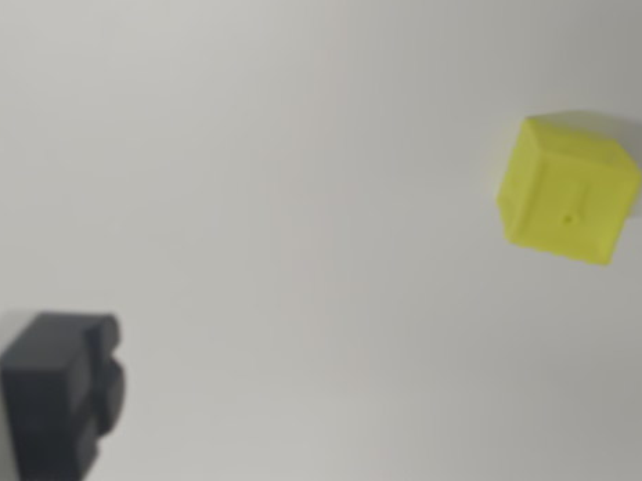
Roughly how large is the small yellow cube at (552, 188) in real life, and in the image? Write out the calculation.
Physical size ≈ 6.7 cm
Edge pixels: (506, 175), (628, 210)
Apparent size = √((628 - 506)² + (210 - 175)²) = 127 px
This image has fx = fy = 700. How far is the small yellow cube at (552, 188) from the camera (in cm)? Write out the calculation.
Depth = focal length × physical size / apparent size = 700 × 6.7 / 127 = 36.9 cm
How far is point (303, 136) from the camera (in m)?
0.398
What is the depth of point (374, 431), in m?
0.469
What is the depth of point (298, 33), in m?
0.378
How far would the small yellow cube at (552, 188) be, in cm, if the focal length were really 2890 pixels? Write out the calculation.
Depth = focal length × physical size / apparent size = 2890 × 6.7 / 127 = 152.5 cm
